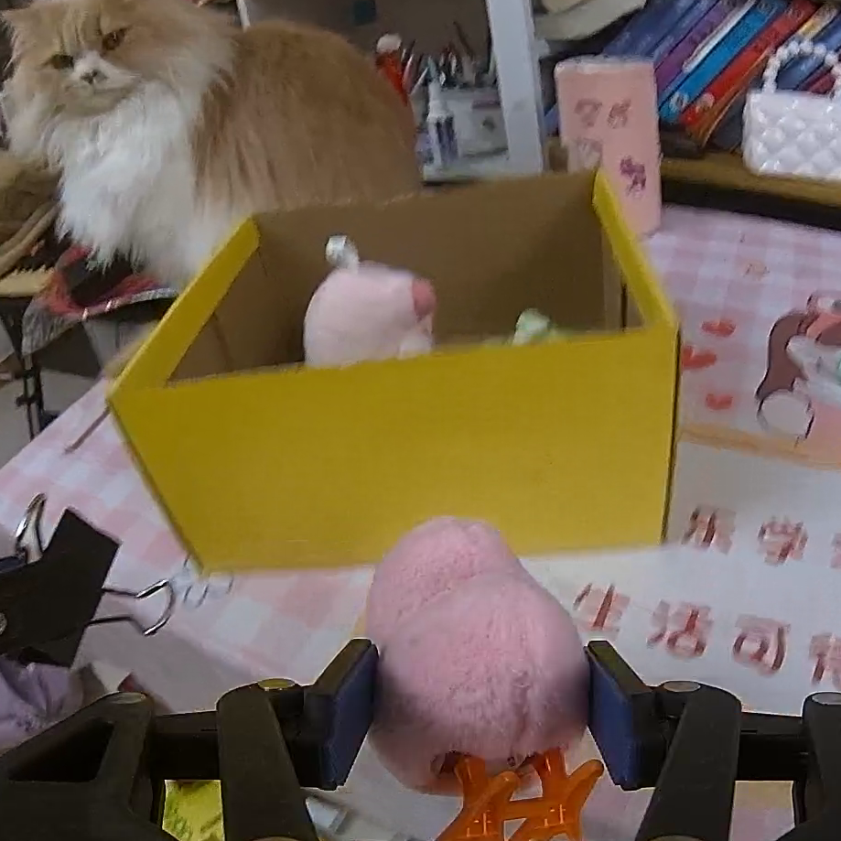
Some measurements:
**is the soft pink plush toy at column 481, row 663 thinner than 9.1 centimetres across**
Yes.

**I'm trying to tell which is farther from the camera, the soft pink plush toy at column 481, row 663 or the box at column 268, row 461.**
The box.

